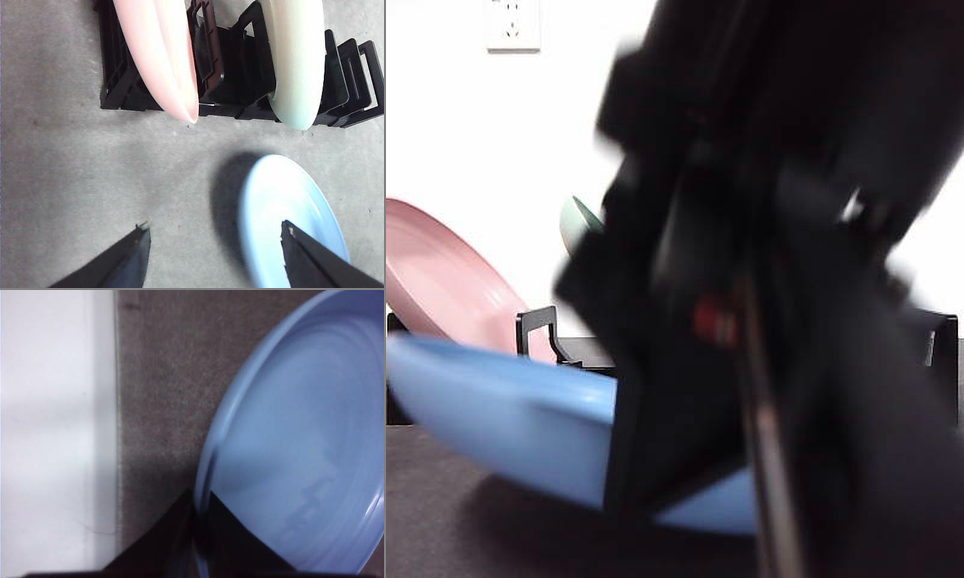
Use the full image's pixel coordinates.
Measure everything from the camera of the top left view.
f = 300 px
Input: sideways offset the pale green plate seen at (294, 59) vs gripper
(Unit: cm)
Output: right by 6.4
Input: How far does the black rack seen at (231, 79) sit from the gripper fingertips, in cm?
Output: 26.9
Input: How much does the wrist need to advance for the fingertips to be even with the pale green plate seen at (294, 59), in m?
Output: 0.158
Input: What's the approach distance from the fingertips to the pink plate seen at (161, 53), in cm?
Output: 8.2
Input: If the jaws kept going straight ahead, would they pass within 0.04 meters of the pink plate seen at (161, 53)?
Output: no
